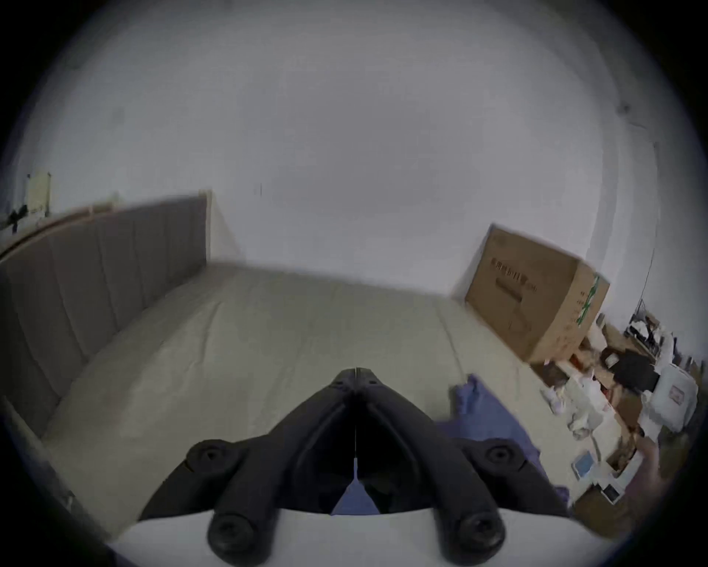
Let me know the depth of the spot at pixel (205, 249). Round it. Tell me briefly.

From where the picture was taken, the spot at pixel (205, 249) is about 88 centimeters away.

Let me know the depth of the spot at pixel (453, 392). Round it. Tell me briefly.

From where the picture was taken, the spot at pixel (453, 392) is about 49 centimeters away.

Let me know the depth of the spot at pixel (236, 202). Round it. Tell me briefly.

From where the picture was taken, the spot at pixel (236, 202) is about 87 centimeters away.

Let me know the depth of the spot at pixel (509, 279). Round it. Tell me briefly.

From where the picture was taken, the spot at pixel (509, 279) is about 85 centimeters away.

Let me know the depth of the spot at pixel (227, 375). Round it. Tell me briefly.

From where the picture was taken, the spot at pixel (227, 375) is about 40 centimeters away.

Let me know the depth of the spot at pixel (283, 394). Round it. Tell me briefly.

From where the picture was taken, the spot at pixel (283, 394) is about 40 centimeters away.

